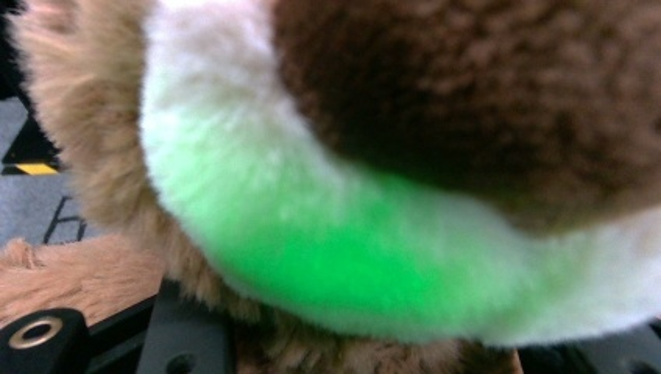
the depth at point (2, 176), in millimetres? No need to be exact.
1157 millimetres
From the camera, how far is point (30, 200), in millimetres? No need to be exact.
1111 millimetres
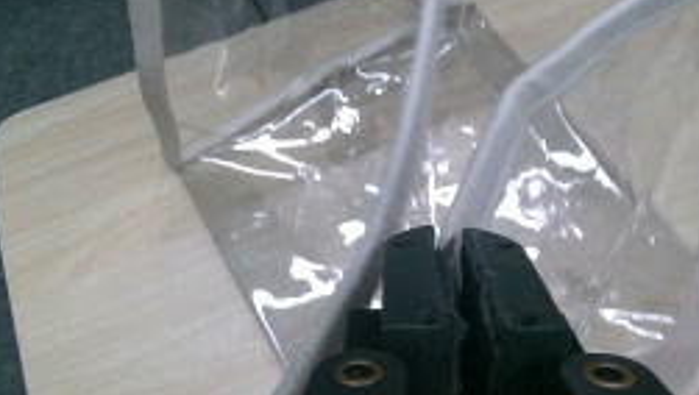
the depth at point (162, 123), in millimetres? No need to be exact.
335 millimetres
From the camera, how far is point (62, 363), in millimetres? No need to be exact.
297 millimetres
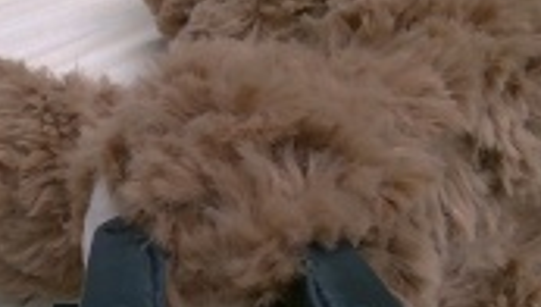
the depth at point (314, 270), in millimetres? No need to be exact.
91 millimetres
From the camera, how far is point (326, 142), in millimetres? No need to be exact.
106 millimetres
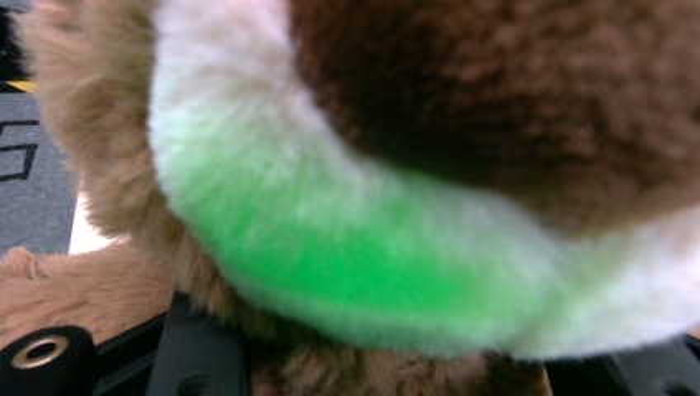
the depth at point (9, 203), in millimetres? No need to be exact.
891 millimetres
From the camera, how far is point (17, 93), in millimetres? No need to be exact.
1068 millimetres
